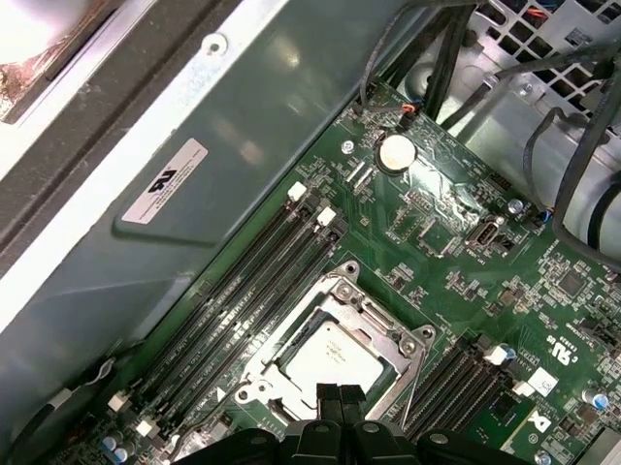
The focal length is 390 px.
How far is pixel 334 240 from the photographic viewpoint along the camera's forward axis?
0.689 feet

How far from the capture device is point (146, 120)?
0.073m

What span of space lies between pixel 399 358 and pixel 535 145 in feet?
0.504

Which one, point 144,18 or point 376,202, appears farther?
point 376,202

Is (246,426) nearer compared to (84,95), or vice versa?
(84,95)

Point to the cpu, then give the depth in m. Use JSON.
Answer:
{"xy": [329, 354], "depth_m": 0.208}

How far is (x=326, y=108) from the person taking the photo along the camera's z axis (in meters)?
0.203

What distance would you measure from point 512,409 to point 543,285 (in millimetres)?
71

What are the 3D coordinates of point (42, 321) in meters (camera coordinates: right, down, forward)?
(-0.078, 0.024, 0.110)

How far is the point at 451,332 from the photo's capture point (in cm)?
21.5

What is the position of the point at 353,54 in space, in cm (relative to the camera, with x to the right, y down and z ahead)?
(2.0, -8.4, 17.4)

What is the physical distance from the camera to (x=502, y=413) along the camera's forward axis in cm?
19.4

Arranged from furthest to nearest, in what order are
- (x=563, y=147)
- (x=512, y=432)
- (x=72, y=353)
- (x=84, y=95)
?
(x=563, y=147) > (x=512, y=432) > (x=72, y=353) > (x=84, y=95)

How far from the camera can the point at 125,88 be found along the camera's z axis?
7.2cm

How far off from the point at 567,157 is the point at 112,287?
25.5cm

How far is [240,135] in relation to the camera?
0.132 meters

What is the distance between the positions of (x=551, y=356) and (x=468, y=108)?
15.3 cm

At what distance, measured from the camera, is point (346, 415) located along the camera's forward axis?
12.0 centimetres
